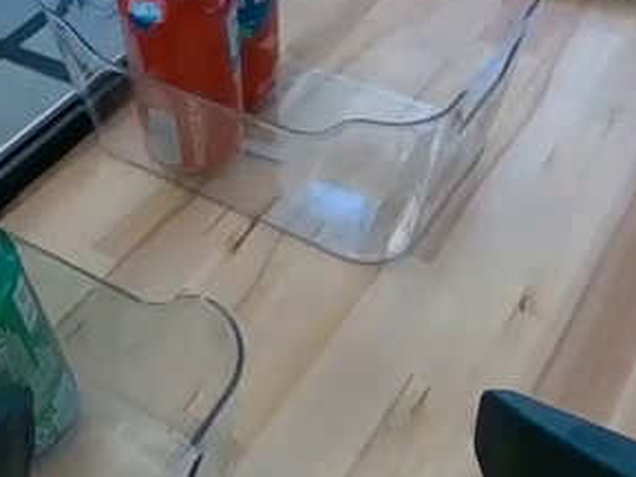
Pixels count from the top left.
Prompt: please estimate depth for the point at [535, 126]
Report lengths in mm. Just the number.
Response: 499

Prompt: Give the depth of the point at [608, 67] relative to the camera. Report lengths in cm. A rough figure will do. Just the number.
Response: 54

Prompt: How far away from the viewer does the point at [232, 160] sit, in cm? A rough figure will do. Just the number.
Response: 40

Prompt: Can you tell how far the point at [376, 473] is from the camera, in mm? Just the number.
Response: 330

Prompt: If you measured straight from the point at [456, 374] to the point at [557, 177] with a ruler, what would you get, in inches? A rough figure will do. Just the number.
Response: 6

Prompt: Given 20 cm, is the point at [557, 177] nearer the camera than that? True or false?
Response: false

